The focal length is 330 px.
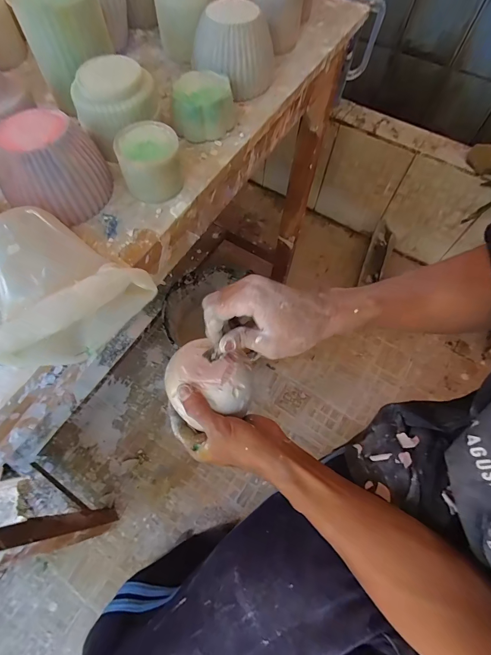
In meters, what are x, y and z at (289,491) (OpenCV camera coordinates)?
(0.043, 0.163, 0.327)

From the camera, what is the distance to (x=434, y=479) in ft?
1.14

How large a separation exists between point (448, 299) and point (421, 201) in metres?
0.94

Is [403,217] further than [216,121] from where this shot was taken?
Yes

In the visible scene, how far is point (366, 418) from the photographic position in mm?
1011

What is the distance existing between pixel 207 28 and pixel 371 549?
23.10 inches

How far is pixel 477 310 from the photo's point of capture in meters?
0.35

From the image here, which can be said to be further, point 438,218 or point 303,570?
point 438,218

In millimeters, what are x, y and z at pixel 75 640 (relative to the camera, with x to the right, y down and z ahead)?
(-405, 744, 735)

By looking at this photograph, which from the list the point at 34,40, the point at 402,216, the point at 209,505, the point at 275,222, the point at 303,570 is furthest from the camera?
the point at 275,222

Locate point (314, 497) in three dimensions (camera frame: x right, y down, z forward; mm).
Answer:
(66, 165, 321)

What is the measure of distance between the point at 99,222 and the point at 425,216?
3.709 ft

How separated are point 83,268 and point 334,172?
108.6 cm

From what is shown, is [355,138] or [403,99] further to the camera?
[403,99]

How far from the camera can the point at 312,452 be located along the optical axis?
944 millimetres

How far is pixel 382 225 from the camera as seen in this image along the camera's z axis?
1.18 meters

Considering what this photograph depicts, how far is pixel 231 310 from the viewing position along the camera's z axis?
1.009ft

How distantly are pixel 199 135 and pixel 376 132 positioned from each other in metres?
0.90

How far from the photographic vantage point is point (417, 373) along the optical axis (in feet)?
3.59

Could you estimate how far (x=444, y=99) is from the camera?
1347 millimetres

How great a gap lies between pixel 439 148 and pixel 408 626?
1183 millimetres

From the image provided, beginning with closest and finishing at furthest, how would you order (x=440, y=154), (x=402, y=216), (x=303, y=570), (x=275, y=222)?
(x=303, y=570), (x=440, y=154), (x=402, y=216), (x=275, y=222)

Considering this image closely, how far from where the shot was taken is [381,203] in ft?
3.98
